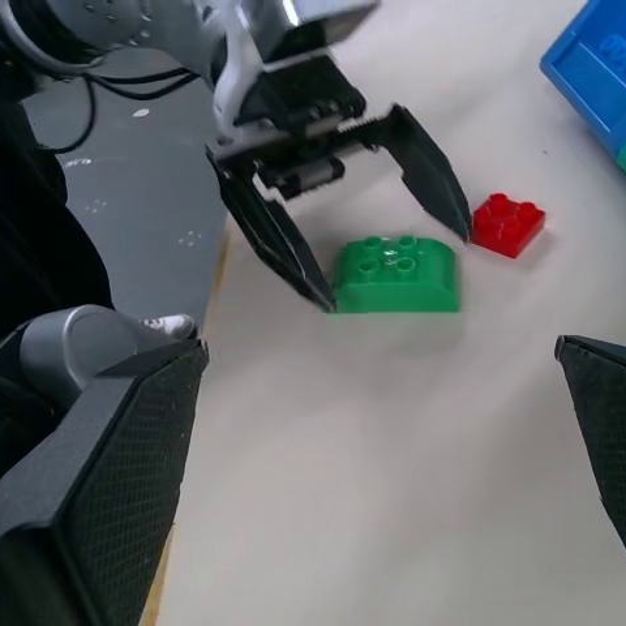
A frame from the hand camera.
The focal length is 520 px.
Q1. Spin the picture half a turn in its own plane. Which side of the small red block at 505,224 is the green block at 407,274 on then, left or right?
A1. Right

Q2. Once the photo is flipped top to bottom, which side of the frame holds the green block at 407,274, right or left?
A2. Right

